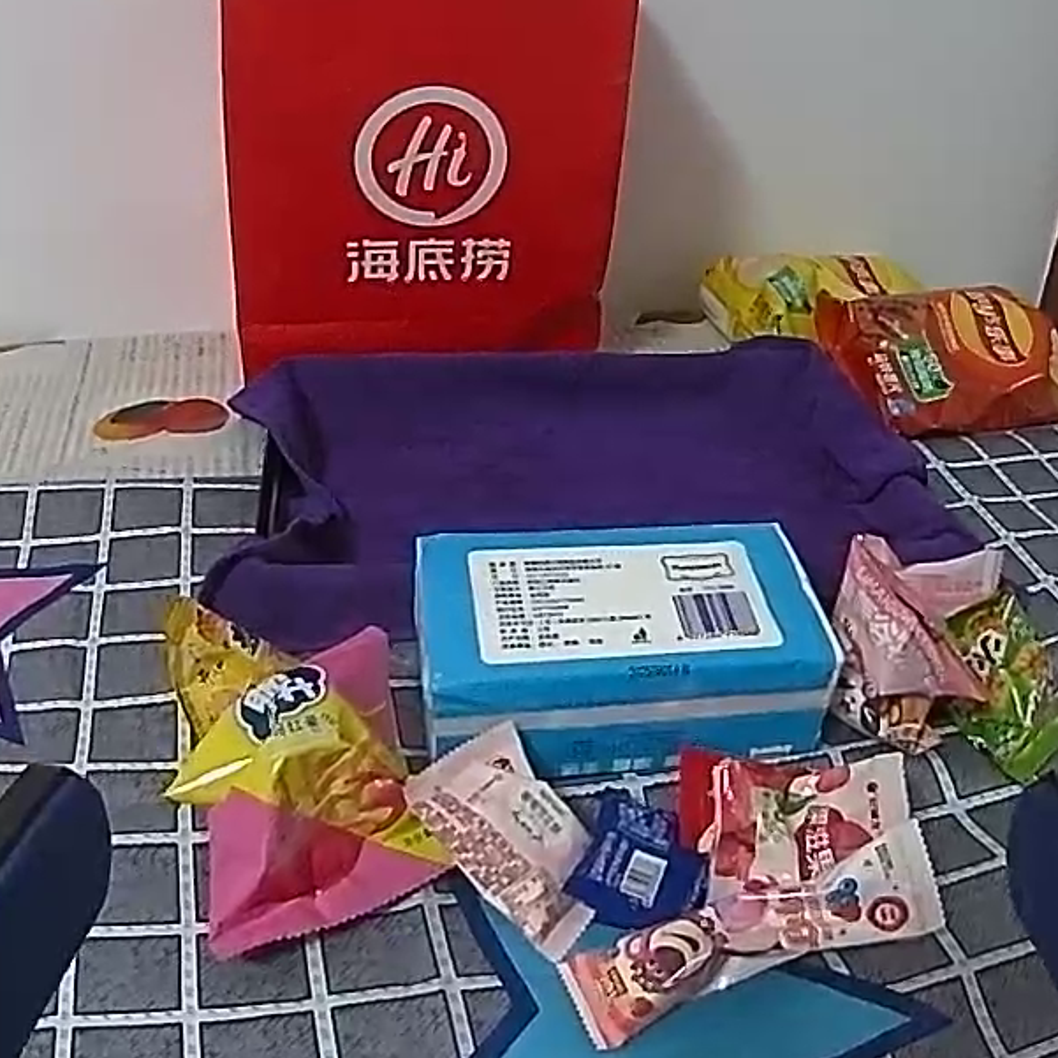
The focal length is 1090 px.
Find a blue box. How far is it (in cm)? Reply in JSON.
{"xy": [624, 646], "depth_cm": 39.4}
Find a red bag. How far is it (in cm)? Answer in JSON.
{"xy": [426, 90], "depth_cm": 55.8}
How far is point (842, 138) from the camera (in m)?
0.777
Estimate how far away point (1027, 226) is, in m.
0.870
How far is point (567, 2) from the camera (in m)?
0.547
